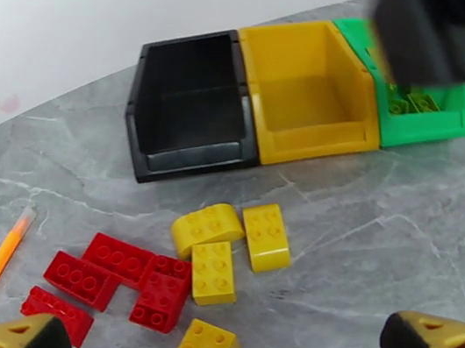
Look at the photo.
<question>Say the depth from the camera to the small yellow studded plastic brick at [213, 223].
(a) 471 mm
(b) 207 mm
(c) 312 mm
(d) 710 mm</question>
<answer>c</answer>
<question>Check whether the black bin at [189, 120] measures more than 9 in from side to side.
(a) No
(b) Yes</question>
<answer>a</answer>
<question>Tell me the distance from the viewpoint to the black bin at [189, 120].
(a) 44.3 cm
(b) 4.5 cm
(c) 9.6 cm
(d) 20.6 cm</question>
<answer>a</answer>
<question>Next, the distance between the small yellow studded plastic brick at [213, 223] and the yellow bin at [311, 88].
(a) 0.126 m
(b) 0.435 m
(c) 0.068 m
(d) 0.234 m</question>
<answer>d</answer>
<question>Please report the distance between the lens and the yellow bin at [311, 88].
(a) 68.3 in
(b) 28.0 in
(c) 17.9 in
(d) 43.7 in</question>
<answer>c</answer>
